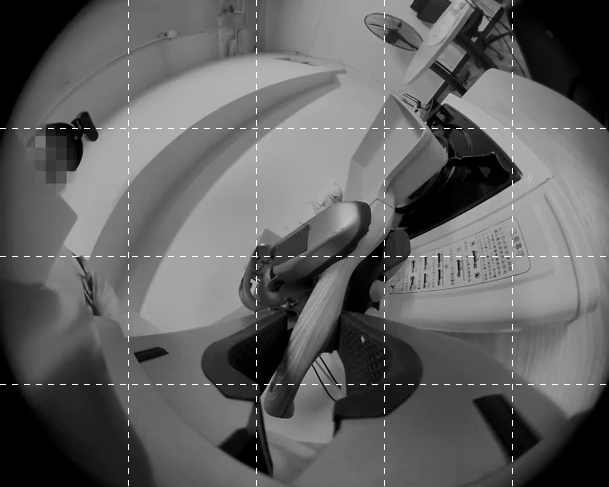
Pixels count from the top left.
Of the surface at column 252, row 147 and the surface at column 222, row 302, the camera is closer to the surface at column 222, row 302.
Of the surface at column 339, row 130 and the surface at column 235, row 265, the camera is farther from the surface at column 339, row 130.
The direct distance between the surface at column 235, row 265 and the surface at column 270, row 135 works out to 64.2 cm.
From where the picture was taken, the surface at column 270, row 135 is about 61.4 cm away.
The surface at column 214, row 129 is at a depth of 45.4 cm.
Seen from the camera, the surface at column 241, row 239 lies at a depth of 42.8 cm.
